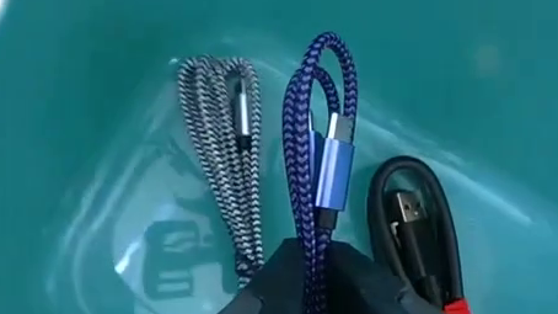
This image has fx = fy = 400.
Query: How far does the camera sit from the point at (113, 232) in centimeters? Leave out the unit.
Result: 16.4
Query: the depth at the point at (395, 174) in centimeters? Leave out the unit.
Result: 17.1
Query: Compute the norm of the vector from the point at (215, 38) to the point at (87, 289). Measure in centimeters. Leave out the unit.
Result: 11.9
